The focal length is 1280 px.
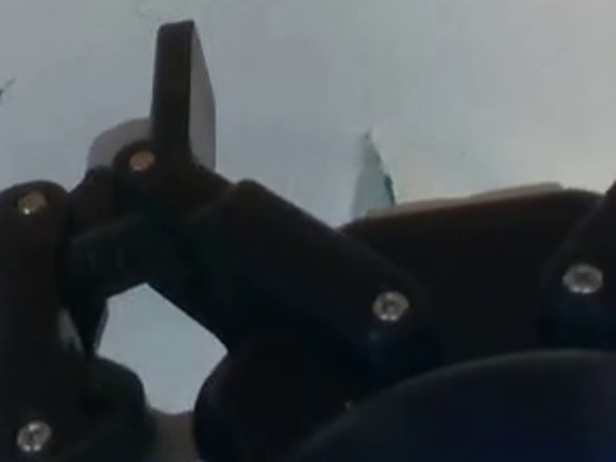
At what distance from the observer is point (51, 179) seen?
1.880 feet

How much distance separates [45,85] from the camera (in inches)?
21.16

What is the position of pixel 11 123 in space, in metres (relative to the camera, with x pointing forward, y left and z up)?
(0.552, 0.128, 0.046)

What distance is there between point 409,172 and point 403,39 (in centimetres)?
7.0

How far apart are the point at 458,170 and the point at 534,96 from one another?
1.94 inches

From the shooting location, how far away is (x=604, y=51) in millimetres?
514

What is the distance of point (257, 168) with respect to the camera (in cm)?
56.2

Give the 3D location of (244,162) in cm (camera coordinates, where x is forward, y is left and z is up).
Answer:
(55.9, 2.8, 3.0)

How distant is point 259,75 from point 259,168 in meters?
0.050

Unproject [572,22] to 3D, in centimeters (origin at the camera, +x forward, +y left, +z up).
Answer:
(50.5, -10.3, 8.2)

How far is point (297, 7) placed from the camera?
19.88 inches

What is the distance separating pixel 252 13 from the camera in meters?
0.508

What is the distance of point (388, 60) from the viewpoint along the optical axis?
52.1 centimetres

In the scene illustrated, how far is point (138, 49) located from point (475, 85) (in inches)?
5.46

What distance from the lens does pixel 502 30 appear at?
1.670 feet

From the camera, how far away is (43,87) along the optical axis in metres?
0.538
